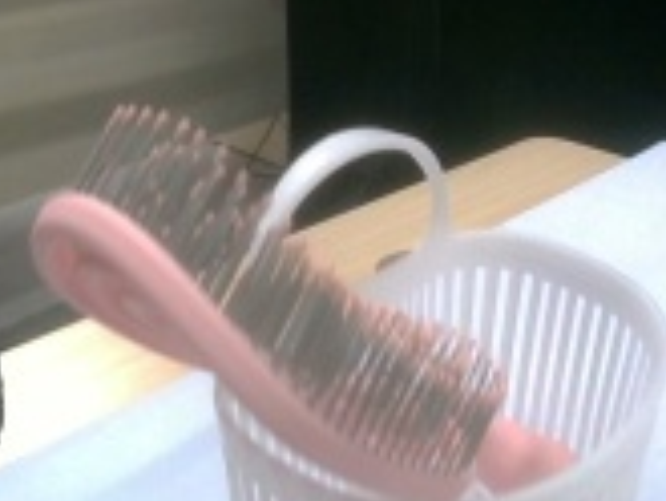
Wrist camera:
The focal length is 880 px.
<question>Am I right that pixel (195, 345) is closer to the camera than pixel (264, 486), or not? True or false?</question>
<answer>true</answer>
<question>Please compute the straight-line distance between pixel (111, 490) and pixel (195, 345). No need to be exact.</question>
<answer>20 cm</answer>
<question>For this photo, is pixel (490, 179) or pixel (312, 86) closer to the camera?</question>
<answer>pixel (490, 179)</answer>
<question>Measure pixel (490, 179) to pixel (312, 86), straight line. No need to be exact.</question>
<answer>90 cm</answer>
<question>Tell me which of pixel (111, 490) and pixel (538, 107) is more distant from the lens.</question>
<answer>pixel (538, 107)</answer>
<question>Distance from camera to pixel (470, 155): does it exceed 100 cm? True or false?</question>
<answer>true</answer>
